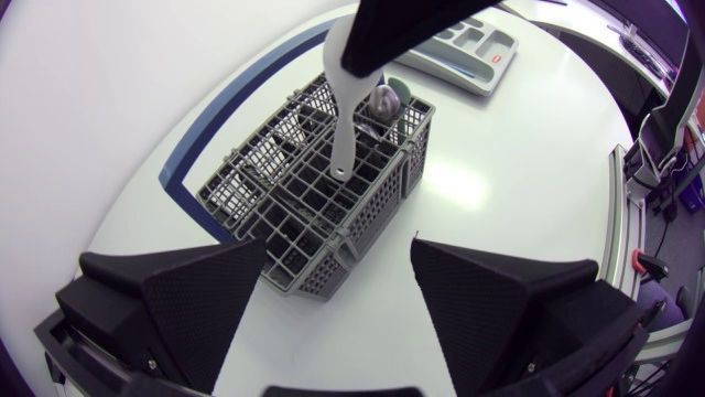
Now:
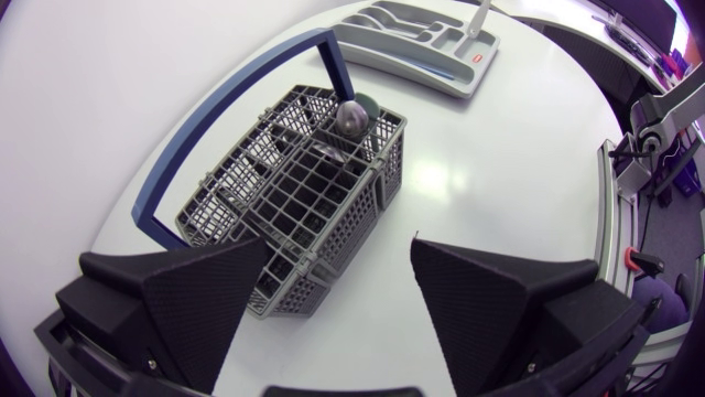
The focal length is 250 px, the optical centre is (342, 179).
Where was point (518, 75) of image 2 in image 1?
[535, 77]
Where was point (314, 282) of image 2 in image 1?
[338, 263]
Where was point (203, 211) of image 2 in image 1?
[225, 188]
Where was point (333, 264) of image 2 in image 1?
[356, 246]
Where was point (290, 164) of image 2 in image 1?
[321, 143]
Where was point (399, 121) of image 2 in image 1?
[428, 109]
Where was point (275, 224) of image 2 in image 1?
[305, 200]
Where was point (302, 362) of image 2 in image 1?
[316, 348]
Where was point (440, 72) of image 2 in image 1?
[461, 69]
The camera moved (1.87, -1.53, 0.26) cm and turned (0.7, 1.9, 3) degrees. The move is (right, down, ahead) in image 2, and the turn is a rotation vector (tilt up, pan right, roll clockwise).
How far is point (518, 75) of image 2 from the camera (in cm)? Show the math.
Match in image 1: (535, 77)
Lens distortion: too large to triangulate
Depth by eye ≈ 40.4 cm
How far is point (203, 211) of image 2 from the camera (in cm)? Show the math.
Match in image 1: (225, 188)
Lens distortion: too large to triangulate
Depth by eye ≈ 21.9 cm
